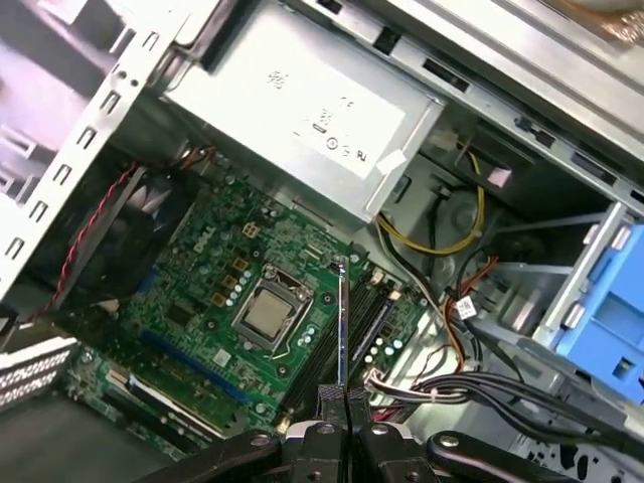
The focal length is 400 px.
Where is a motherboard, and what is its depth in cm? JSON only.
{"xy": [219, 349], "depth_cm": 35.4}
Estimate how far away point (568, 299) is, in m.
0.21
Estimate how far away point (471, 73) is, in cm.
20.6
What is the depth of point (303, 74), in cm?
21.7
